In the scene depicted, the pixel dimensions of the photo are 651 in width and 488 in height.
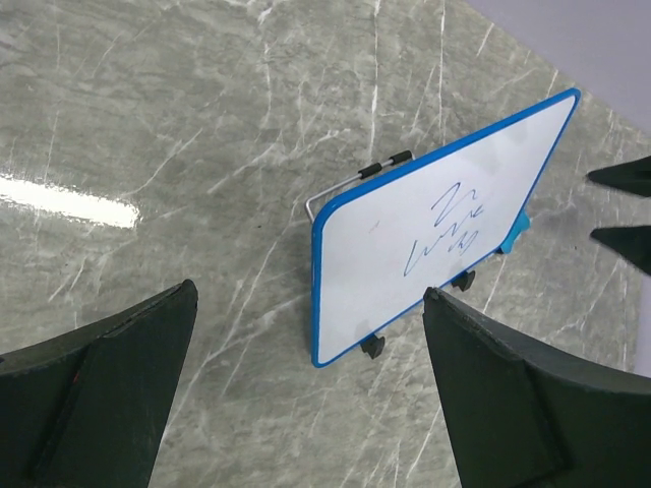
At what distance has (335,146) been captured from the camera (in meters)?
0.42

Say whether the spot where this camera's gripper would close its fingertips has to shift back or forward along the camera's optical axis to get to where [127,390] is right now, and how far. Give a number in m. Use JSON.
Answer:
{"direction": "back", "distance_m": 0.052}

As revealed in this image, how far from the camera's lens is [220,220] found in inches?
14.33

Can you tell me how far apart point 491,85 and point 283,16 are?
0.31 meters

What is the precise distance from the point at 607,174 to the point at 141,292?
1.440 ft

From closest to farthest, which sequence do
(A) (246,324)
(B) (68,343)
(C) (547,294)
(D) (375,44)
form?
(B) (68,343), (A) (246,324), (D) (375,44), (C) (547,294)

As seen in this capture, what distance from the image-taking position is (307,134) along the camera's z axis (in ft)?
1.33

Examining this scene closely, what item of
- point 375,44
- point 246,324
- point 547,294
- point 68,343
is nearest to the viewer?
point 68,343

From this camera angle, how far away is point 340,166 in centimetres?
42.4

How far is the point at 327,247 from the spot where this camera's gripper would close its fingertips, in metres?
0.11

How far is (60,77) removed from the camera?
30.7cm

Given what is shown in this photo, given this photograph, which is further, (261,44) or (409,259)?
(261,44)

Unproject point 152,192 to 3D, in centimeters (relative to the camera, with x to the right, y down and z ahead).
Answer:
(-14.6, -4.6, 33.7)

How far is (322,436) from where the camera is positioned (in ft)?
1.35

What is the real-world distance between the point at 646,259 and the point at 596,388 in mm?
444

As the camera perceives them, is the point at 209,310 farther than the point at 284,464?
No

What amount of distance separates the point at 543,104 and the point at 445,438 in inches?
15.53

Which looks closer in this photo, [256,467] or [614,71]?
[256,467]

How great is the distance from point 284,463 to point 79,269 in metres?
0.26

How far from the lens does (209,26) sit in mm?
361

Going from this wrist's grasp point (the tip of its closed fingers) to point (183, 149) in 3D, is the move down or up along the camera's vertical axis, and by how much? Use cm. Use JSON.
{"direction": "up", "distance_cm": 10.3}

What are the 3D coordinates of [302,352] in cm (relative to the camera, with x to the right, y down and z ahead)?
(-2.2, 10.6, 40.1)

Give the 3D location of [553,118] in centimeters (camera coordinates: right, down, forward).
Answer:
(20.7, -11.6, 35.6)

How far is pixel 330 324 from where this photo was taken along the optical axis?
0.34 meters

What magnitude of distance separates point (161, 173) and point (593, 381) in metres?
0.34

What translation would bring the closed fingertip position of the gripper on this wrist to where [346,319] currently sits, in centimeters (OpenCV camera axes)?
(2.6, 4.7, 20.4)

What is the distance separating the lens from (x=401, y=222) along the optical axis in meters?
0.30
